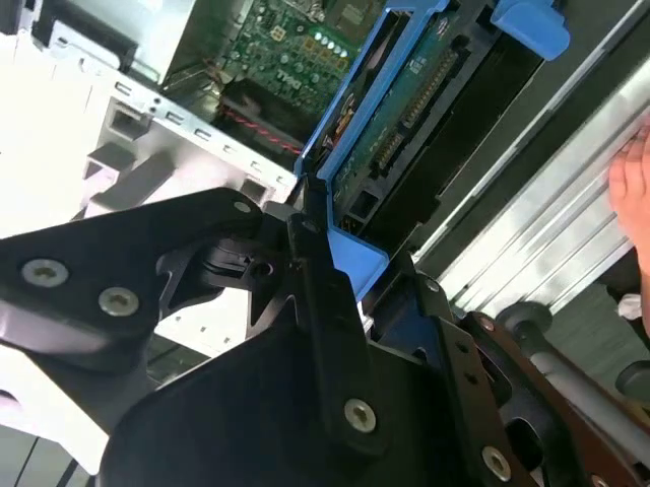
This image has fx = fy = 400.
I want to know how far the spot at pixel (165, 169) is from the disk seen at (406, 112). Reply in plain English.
Close to 40.1cm.
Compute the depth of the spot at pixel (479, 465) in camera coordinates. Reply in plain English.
Approximately 6.6cm.
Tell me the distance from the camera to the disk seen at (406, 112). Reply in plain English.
I'd estimate 11.9cm.
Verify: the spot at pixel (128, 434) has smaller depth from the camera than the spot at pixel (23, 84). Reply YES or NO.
YES
